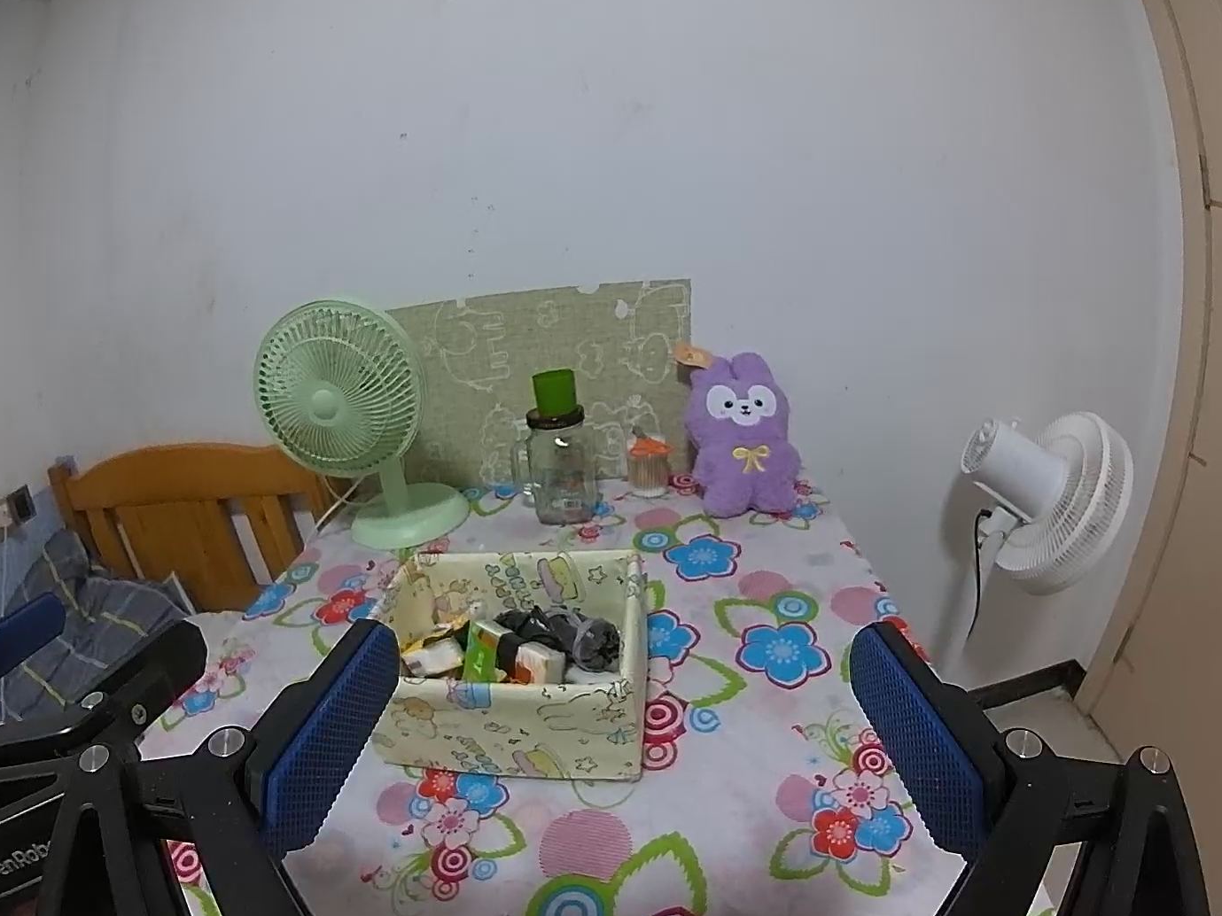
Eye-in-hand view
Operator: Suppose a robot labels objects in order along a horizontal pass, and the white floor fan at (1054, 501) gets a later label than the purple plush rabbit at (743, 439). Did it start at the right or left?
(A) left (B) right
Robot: (A) left
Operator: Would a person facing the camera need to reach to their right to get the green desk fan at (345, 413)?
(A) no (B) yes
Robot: (B) yes
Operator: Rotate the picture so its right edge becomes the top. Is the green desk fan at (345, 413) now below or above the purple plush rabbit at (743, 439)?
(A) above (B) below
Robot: (B) below
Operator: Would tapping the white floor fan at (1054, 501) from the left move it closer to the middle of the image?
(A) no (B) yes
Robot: (A) no
